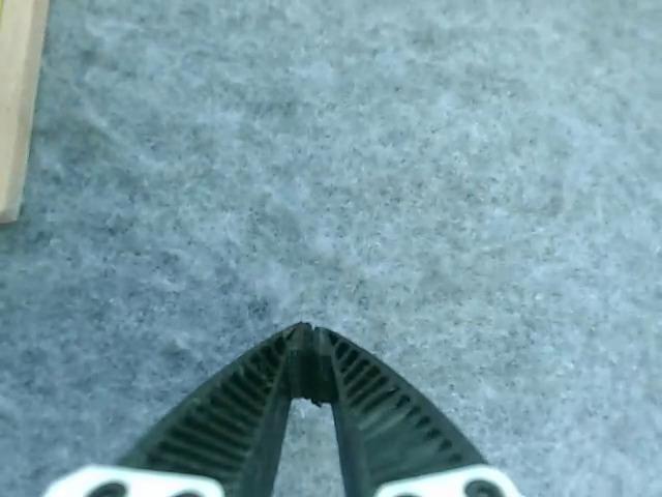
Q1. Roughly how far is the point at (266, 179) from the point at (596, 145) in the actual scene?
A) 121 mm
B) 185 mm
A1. A

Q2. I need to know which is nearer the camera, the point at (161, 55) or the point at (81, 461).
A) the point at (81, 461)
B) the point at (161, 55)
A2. A

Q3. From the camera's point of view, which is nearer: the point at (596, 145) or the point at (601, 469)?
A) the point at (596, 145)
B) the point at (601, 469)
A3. B

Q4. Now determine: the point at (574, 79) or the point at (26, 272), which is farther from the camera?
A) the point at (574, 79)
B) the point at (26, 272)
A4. A

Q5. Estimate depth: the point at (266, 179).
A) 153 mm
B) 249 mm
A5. A

